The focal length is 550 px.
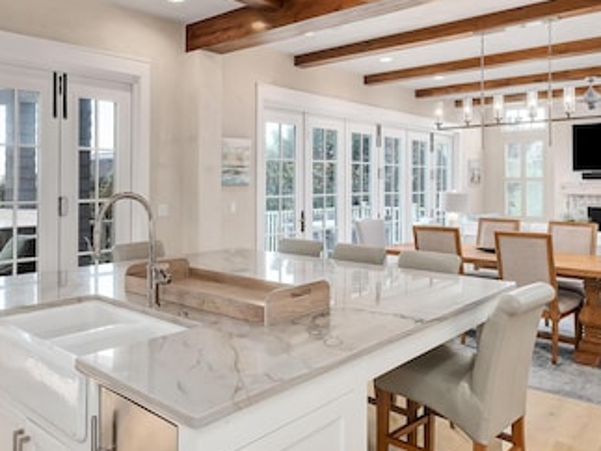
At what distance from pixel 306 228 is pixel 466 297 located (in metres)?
4.10

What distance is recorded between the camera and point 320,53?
224 inches

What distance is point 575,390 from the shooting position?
3600 mm

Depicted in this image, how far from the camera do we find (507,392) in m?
2.08

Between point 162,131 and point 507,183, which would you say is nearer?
point 162,131

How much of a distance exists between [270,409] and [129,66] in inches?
144

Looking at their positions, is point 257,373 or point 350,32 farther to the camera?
point 350,32

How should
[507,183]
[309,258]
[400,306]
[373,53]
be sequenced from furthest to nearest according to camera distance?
[507,183] → [373,53] → [309,258] → [400,306]

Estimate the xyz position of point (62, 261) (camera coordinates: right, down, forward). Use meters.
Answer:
(-1.81, 0.26, 4.12)

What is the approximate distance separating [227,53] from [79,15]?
1.42 m

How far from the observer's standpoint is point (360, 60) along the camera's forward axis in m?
5.92

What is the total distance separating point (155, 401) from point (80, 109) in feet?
11.5

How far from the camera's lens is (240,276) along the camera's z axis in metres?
2.25

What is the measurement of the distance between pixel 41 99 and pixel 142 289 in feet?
8.01

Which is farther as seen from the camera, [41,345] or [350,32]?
[350,32]

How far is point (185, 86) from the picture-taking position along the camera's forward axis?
470cm

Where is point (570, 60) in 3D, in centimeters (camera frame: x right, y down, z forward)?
(291, -180, 595)

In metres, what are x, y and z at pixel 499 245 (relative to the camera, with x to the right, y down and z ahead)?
(1.46, 0.13, 4.13)

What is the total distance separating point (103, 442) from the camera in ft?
4.56

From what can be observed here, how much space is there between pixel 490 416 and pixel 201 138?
342cm

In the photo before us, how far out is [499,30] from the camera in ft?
14.6

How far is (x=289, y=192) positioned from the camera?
6086 millimetres

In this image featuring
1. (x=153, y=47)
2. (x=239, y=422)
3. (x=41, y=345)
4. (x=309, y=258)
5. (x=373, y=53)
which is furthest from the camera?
(x=373, y=53)
